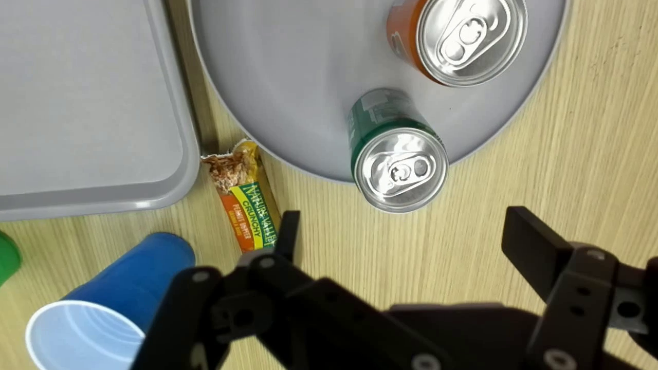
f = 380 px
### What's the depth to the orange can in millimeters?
Its depth is about 210mm.

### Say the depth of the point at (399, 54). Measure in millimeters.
254mm, roughly.

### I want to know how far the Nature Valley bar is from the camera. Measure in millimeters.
It's 319mm away.

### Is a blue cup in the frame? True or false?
True.

